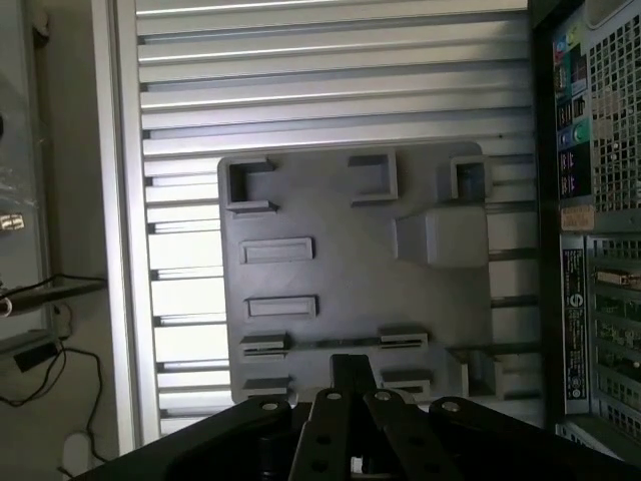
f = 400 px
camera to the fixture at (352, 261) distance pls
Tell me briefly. Somewhere near 12.6 inches.
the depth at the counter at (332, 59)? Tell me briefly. It's about 12.9 inches away.
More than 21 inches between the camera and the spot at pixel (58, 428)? yes
